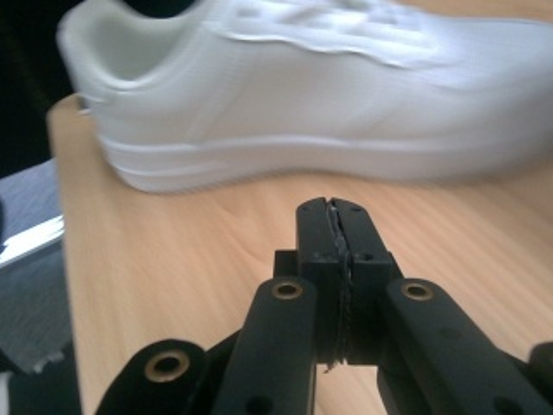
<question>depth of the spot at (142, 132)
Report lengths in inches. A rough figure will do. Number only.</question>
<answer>8</answer>
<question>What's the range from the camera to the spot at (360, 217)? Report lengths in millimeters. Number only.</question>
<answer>91</answer>
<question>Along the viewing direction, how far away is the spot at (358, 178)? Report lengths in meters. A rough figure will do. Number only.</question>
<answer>0.22</answer>
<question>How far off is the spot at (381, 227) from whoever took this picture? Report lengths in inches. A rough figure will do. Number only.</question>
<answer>8</answer>
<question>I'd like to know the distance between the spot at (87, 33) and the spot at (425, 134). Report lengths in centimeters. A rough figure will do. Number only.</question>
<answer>18</answer>
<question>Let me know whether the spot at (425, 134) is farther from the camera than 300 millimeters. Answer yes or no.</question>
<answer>no</answer>
